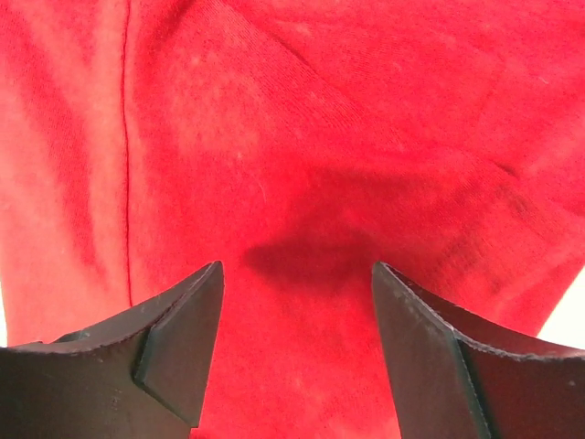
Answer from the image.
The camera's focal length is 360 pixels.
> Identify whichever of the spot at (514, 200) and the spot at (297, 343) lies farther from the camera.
The spot at (297, 343) is further away.
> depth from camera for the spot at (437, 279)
14.7 centimeters or so.
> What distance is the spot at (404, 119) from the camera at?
It's about 13.1 centimeters away.
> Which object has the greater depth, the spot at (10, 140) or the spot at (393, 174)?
The farther one is the spot at (10, 140).
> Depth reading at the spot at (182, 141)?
It's about 14.7 centimeters away.
